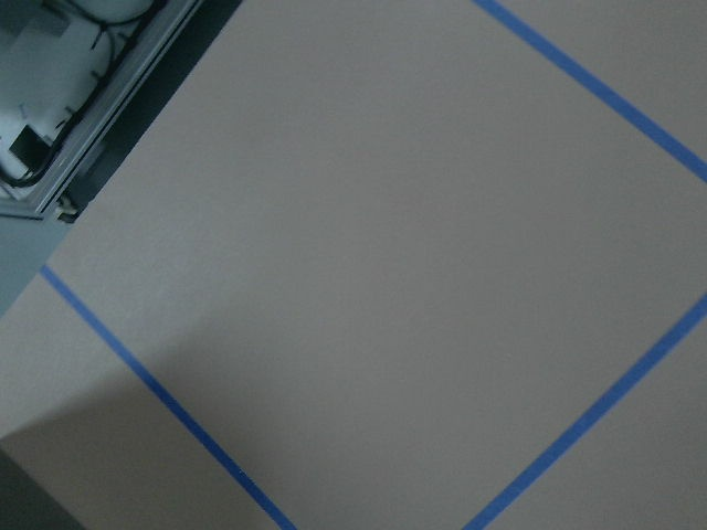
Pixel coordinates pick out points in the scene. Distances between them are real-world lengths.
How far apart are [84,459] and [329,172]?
32.2 centimetres

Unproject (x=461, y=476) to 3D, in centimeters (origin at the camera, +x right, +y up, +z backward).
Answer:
(7.9, -15.3, -37.5)

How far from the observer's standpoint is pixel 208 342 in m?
0.42

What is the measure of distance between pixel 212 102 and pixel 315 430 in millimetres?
274

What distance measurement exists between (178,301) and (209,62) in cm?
19.6

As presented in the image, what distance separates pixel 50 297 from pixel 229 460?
0.21 meters

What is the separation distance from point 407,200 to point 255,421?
0.21 metres

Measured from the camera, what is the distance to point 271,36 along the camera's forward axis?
0.40 m

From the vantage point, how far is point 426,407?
1.247ft

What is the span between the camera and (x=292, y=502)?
402mm

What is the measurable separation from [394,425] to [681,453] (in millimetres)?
194

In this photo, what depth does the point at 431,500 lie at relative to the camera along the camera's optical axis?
0.38 metres

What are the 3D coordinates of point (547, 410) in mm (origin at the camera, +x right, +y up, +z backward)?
(137, -101, -362)

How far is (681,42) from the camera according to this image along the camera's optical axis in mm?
341

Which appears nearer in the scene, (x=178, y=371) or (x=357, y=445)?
(x=357, y=445)

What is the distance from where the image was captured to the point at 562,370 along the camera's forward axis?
1.179ft

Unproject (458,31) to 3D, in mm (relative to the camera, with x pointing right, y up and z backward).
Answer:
(76, 171, -372)

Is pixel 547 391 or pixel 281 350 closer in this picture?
pixel 547 391

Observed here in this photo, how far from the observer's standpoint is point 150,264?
1.402ft

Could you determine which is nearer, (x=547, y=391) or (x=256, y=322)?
(x=547, y=391)

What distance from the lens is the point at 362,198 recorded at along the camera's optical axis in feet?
1.27
